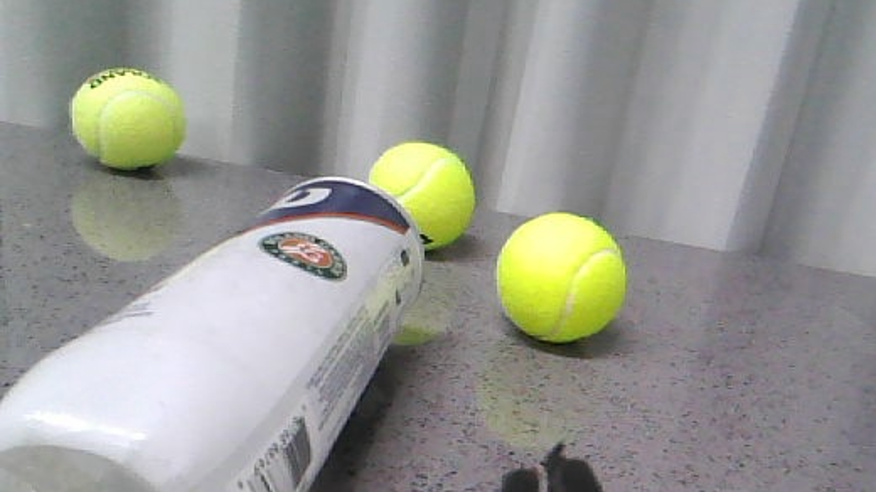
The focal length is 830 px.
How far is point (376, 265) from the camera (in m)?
0.309
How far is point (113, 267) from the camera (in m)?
0.419
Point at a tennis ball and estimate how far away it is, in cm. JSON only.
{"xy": [128, 122], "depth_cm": 53.8}
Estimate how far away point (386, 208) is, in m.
0.348
